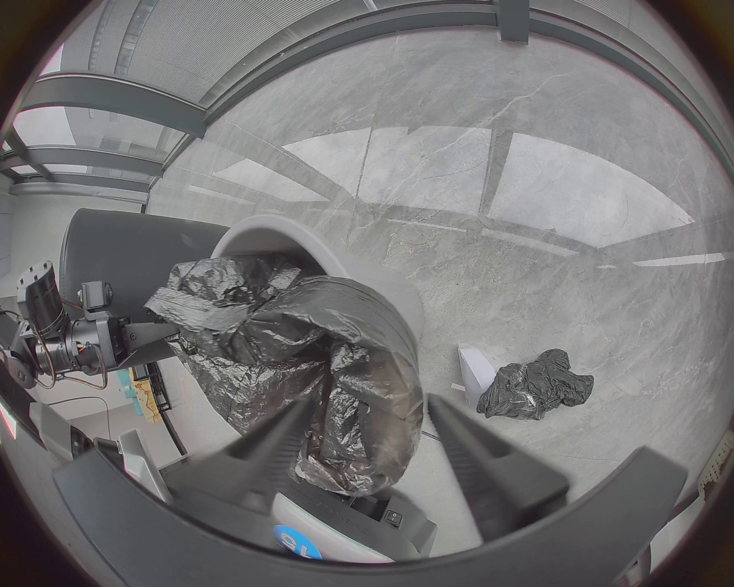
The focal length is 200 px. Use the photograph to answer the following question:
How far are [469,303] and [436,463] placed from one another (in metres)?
0.33

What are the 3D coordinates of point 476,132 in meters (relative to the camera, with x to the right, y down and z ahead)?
(0.187, -0.275, 0.248)

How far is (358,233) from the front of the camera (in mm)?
354

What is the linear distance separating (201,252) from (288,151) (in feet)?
1.10

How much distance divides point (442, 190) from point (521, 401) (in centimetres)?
32.5

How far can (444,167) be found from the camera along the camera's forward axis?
279 mm

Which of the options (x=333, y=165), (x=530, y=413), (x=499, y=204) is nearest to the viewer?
(x=530, y=413)

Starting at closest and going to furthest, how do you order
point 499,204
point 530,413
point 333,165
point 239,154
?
point 530,413
point 499,204
point 333,165
point 239,154

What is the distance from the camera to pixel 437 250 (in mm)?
299

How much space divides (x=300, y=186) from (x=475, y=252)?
395 millimetres

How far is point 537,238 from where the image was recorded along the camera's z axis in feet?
0.75

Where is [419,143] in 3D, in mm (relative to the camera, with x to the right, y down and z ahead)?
(94, -269, 292)

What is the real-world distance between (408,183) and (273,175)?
1.229 feet

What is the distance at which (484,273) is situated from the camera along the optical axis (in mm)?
269

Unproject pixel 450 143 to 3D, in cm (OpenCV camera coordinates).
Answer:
(14.3, -25.8, 26.9)

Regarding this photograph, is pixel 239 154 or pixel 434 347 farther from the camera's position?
pixel 239 154

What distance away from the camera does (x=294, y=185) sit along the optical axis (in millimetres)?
420

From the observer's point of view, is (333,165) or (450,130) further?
(333,165)

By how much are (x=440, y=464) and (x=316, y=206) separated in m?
0.60

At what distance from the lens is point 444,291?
11.77 inches

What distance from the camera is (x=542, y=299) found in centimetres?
23.2

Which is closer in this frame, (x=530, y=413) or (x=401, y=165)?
(x=530, y=413)

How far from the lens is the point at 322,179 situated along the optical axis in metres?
0.38
